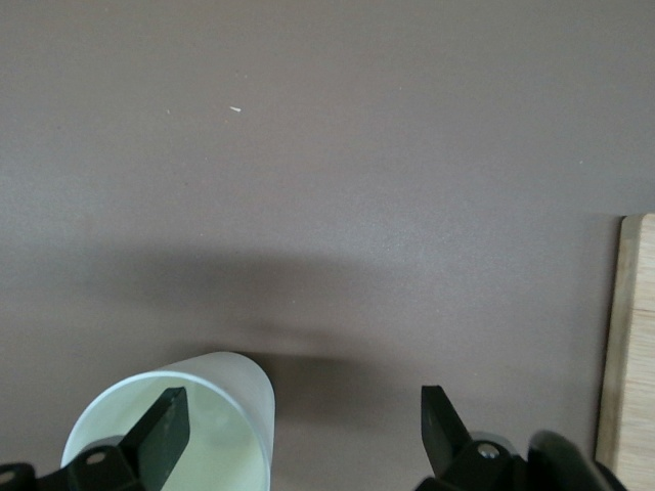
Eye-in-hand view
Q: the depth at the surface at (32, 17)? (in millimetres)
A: 229 mm.
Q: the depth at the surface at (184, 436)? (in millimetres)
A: 145 mm.
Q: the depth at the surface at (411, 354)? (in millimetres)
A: 220 mm.
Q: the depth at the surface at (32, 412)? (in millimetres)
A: 219 mm.
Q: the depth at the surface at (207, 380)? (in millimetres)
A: 144 mm.
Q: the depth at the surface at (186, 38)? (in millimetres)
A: 228 mm.
